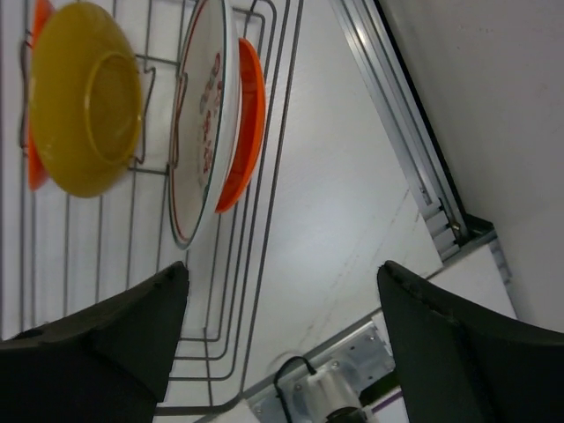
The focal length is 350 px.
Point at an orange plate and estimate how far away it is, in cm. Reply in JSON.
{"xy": [251, 106], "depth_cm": 24.6}
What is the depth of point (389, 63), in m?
0.430
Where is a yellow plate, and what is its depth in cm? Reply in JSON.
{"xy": [84, 97], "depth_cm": 23.5}
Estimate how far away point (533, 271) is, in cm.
44.7
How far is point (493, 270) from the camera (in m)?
0.490
